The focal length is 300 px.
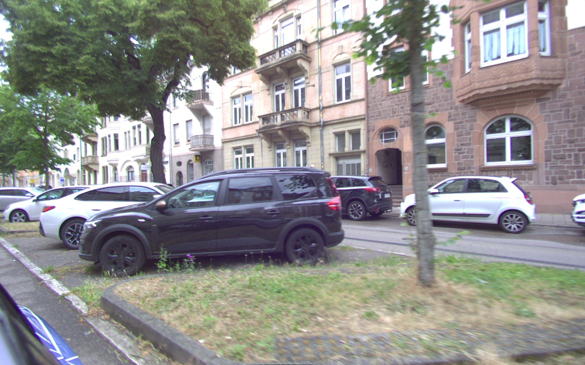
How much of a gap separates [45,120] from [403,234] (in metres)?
16.4

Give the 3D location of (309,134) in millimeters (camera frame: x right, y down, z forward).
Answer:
(1228, -2644, 17563)

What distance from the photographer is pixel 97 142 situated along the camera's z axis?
4178 centimetres

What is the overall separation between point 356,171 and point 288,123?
15.6ft

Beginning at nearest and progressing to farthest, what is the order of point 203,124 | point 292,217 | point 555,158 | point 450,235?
point 292,217
point 450,235
point 555,158
point 203,124

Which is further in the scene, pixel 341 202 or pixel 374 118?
pixel 374 118

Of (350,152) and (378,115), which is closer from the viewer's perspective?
(378,115)

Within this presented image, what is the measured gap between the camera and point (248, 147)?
21774 mm

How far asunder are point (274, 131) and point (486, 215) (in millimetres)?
12801

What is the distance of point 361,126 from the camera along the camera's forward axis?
51.4 feet

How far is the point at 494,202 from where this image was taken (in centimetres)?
825

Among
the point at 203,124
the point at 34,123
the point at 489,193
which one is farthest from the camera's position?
the point at 203,124

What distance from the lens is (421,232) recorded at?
8.27m

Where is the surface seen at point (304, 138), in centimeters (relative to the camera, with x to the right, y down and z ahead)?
(99, -251, 1822)

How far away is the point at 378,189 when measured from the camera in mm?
10920

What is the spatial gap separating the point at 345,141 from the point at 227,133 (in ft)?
31.5

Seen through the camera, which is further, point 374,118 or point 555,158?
point 374,118

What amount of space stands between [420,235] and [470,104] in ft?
21.8

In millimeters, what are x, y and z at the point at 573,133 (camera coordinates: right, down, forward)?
(9824, -1597, 10446)

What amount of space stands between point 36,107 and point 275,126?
11.4 meters

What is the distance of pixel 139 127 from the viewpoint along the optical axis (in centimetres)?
3183

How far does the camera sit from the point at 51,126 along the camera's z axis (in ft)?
44.6

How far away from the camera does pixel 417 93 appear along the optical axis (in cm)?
328
